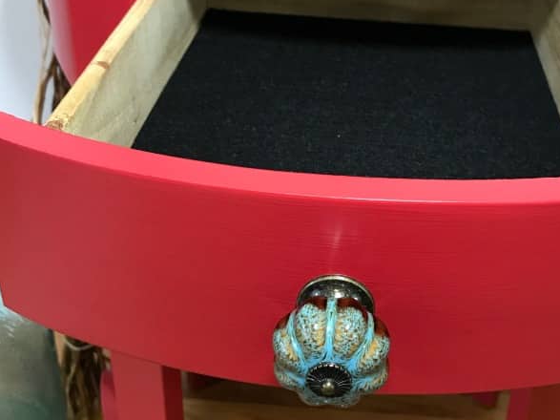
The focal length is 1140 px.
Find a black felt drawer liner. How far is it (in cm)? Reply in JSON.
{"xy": [359, 102], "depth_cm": 81.3}
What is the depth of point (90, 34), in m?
0.811
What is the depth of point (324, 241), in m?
0.571
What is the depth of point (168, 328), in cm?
61.3
